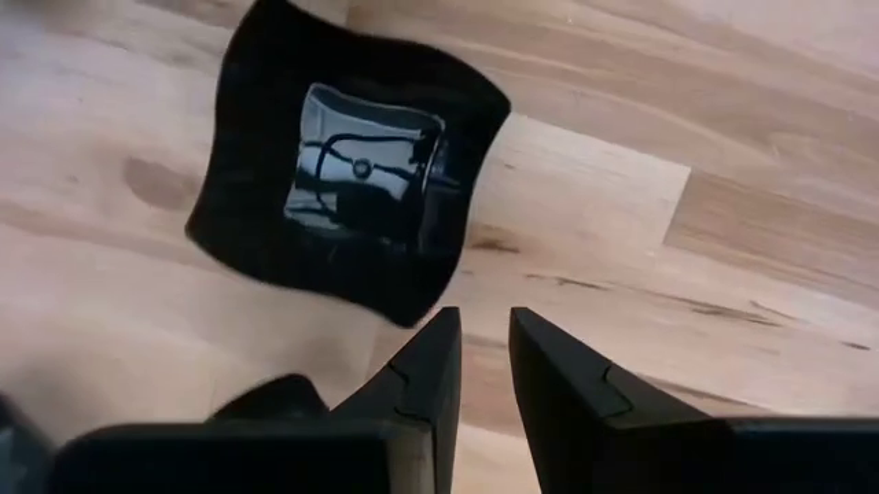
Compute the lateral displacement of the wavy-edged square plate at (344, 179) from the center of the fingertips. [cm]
5.1 cm to the left
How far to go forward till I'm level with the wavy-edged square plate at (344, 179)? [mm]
~76 mm
